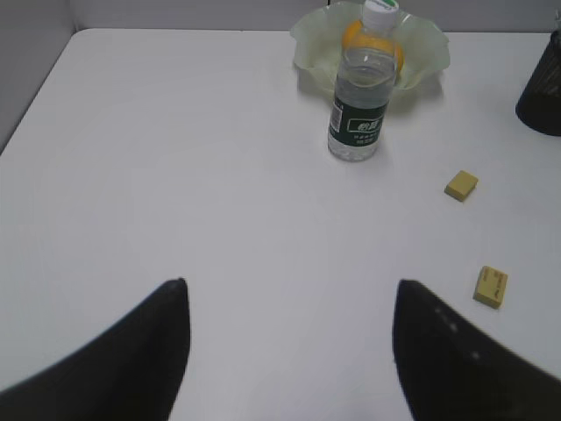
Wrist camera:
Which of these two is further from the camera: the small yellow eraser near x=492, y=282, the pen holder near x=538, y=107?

The pen holder is further.

